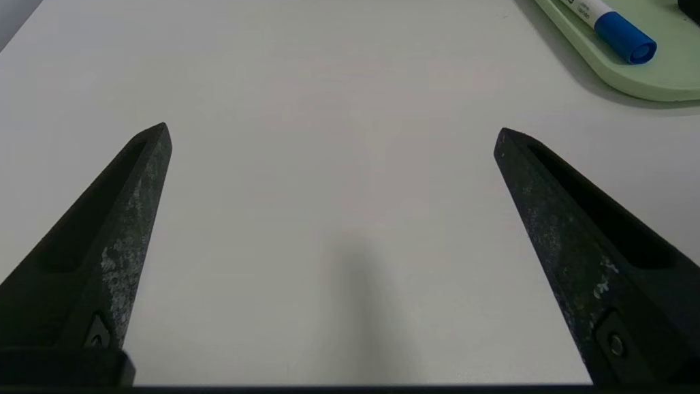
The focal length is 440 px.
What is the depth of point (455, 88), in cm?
26.7
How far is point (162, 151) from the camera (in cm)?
11.7
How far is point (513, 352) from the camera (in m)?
0.16
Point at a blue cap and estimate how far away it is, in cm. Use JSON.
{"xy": [632, 45], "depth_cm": 25.8}
